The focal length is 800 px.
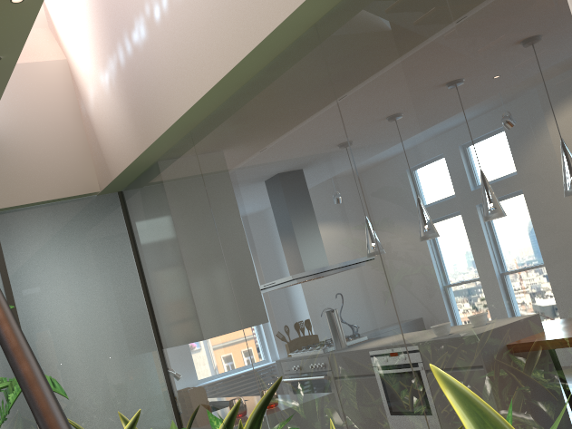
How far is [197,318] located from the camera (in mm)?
4169

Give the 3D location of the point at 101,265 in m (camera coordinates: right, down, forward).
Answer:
(-1.08, 0.30, 4.69)

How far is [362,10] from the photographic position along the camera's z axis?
2556 mm

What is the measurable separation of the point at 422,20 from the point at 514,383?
41.8 inches

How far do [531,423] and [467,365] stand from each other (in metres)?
0.26

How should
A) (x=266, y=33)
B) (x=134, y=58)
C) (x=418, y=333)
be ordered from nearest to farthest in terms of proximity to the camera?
(x=418, y=333), (x=266, y=33), (x=134, y=58)

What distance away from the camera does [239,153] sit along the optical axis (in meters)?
3.43

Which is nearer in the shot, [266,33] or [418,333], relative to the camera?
[418,333]

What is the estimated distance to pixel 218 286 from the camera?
12.7 ft

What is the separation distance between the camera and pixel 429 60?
2.34m

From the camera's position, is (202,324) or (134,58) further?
(202,324)

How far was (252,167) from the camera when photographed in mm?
3358

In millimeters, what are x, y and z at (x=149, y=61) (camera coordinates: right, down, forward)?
(-632, -706, 3715)

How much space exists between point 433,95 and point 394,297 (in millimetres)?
707

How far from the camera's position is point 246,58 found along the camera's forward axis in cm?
296

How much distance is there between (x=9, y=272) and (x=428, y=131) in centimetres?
289

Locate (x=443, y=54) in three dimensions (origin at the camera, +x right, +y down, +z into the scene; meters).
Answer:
(0.44, -0.45, 2.28)

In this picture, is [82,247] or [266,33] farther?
[82,247]

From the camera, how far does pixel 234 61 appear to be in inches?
119

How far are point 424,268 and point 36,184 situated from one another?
275cm

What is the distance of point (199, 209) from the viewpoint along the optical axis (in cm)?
389

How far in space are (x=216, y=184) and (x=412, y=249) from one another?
136 cm

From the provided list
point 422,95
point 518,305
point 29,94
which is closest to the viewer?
point 518,305
